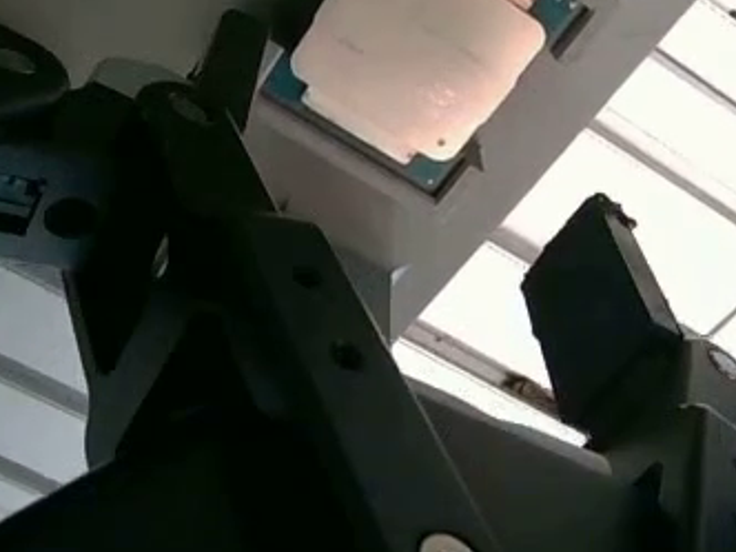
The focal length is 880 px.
In terms of depth, which comes first from the camera: the cpu @ (422, 41) or the surface at (54, 256)?
Answer: the surface at (54, 256)
quick q: the surface at (27, 27) under 380 millimetres from the cam? True or false?
Answer: true
Is the surface at (27, 182) further back in the scene than the surface at (670, 162)? True or false?
Answer: false
